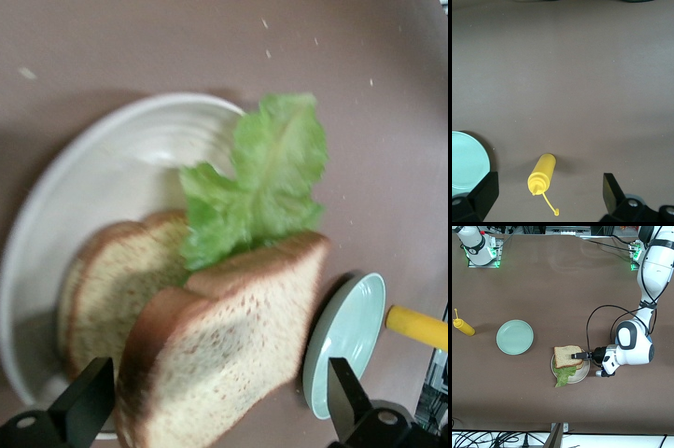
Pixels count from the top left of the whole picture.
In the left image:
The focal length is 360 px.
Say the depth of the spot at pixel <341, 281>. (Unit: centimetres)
approx. 45.5 cm
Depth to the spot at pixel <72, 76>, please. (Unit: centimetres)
approx. 16.8 cm
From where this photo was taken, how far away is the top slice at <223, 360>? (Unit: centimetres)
approx. 17.3 cm
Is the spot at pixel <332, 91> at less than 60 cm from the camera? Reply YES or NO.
YES
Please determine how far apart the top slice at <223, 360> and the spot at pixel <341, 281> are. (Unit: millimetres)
approx. 320 mm
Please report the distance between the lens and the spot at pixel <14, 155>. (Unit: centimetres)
approx. 16.0 cm
